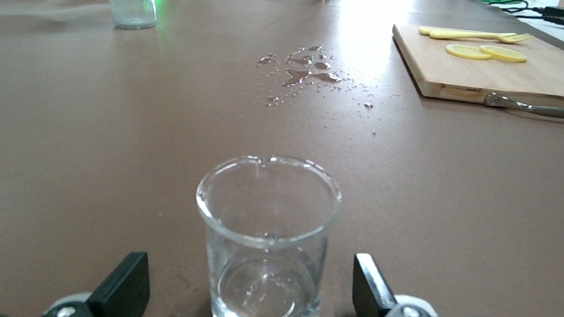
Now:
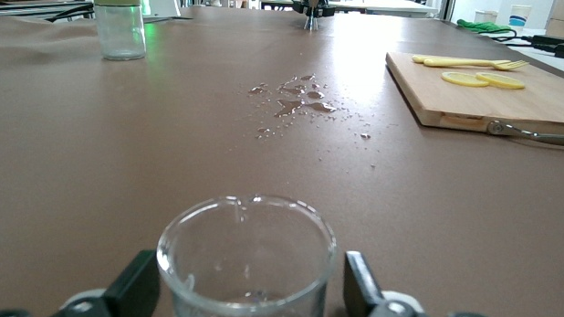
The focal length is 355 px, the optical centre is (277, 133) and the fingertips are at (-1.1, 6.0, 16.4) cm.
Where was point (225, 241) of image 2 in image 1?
[247, 193]
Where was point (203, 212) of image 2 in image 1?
[230, 168]
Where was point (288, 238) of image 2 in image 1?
[298, 191]
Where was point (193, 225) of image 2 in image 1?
[222, 178]
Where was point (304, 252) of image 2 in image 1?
[313, 204]
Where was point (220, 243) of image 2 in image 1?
[243, 195]
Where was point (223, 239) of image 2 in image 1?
[245, 192]
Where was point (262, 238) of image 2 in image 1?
[278, 192]
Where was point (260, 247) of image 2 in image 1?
[276, 199]
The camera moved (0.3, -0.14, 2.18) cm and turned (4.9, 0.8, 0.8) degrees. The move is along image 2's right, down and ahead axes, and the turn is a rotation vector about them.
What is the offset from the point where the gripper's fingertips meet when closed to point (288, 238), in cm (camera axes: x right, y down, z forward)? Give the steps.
Same point in image 1: (298, 191)
Lens distortion: small
Without the rotation = (298, 191) rotated by (-4.9, -0.8, -0.8) degrees = (294, 222)
Disparity in y = 222 - 238 = -16 px
Pixels from centre = 222 - 133 = 89 px
Depth = (focal length × move down - pixels from centre × move ahead) / disparity = (355 × (-0.14) - 89 × 2.18) / (-16) = (-49.7 - 194.02) / (-16) = -243.72 / (-16) = 15.2 cm
Right of the camera = (x - centre x) × depth / focal length = (288 - 277) × 15.2 / 355 = 0.5 cm
Down from the camera = (y - centre y) × depth / focal length = (238 - 133) × 15.2 / 355 = 4.5 cm
From the fingertips = (right, down, depth) - fingertips = (0.5, 4.5, 15.2) - (-1.1, 6.0, 16.4) = (1.6, -1.5, -1.2) cm
Between the fingers? maybe
